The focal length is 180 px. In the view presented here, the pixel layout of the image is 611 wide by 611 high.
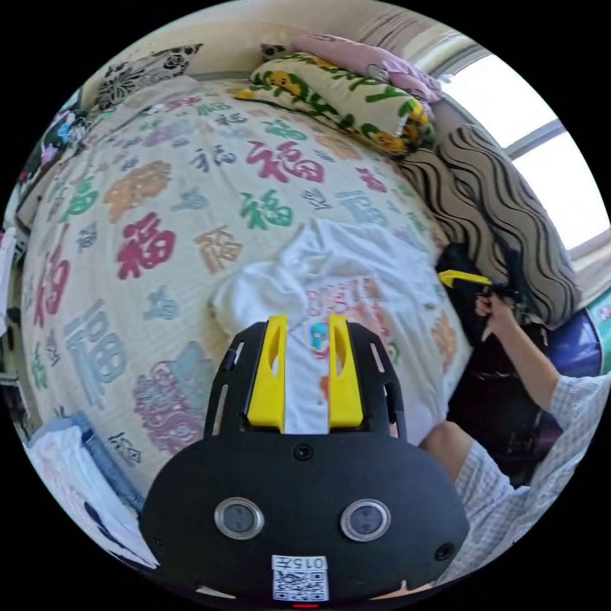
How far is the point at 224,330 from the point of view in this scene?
0.833ft

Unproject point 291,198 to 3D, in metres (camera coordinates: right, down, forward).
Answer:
(-0.035, -0.251, 0.349)

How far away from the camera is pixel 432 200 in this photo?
0.637 m

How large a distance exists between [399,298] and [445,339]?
0.866ft

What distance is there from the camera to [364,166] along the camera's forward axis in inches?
20.83

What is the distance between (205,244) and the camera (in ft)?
0.882

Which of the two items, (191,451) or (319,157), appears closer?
(191,451)

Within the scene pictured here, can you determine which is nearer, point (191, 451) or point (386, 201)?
point (191, 451)

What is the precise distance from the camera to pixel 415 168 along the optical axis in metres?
0.611

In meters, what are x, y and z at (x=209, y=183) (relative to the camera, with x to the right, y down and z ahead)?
(-0.208, -0.273, 0.289)

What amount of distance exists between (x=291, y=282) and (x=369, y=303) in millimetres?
167

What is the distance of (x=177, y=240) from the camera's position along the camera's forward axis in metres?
0.252

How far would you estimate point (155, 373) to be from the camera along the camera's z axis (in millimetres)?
204

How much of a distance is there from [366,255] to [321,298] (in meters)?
0.170

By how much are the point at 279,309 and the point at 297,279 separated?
2.53 inches

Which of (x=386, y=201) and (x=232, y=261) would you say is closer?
(x=232, y=261)

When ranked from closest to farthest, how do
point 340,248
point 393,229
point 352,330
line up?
point 352,330 → point 340,248 → point 393,229

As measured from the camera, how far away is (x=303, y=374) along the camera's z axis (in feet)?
0.934

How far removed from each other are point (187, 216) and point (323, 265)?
0.282m

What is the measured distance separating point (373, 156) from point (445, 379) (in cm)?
95.2

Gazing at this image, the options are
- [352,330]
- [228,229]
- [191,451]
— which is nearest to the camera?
[191,451]

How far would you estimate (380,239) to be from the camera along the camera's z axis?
42.9cm

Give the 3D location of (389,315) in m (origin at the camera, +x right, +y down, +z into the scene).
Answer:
(0.181, 0.008, 0.370)
